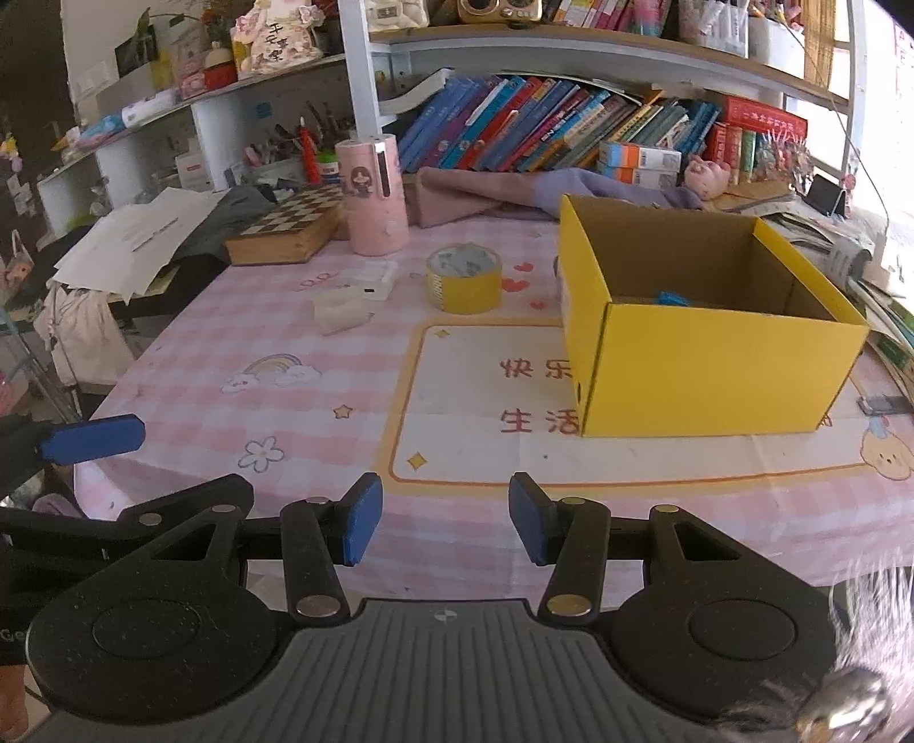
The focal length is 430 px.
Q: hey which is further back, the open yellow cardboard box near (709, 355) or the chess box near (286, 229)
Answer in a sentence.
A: Between the open yellow cardboard box near (709, 355) and the chess box near (286, 229), the more distant from the lens is the chess box.
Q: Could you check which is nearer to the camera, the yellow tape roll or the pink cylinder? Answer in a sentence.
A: Of the yellow tape roll and the pink cylinder, the camera is closer to the yellow tape roll.
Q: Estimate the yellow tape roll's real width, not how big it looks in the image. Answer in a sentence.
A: The true width of the yellow tape roll is 3.1 in.
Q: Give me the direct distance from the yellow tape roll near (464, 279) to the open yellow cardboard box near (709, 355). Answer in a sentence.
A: A straight line from the yellow tape roll to the open yellow cardboard box near (709, 355) would be 9.9 in long.
